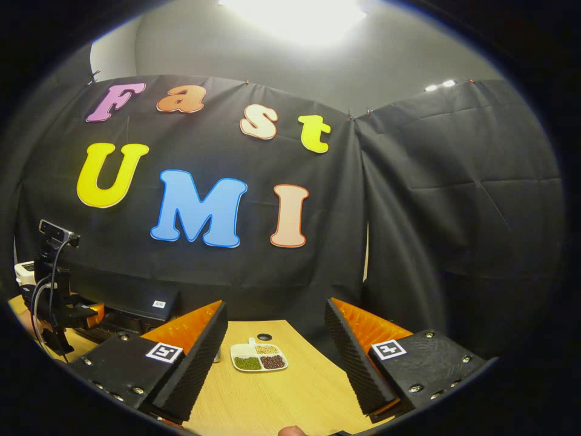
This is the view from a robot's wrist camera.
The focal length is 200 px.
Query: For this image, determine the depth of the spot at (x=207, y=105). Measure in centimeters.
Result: I'd say 65.7 centimeters.
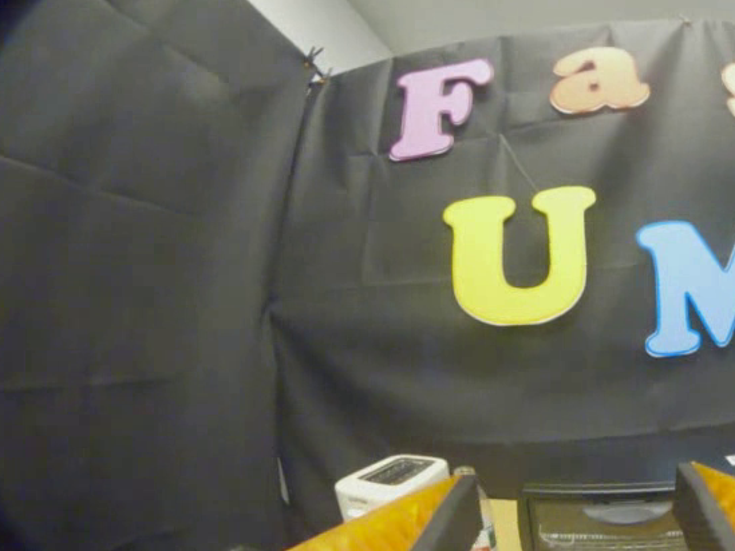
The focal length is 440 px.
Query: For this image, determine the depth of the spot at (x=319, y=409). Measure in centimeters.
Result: I'd say 112.4 centimeters.
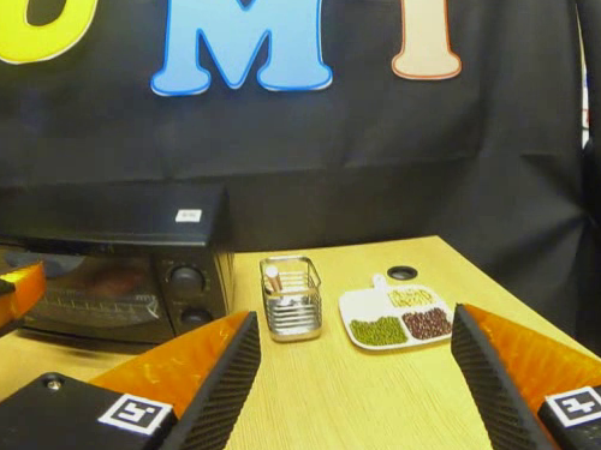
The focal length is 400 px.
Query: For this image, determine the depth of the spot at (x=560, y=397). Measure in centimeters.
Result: I'd say 7.1 centimeters.
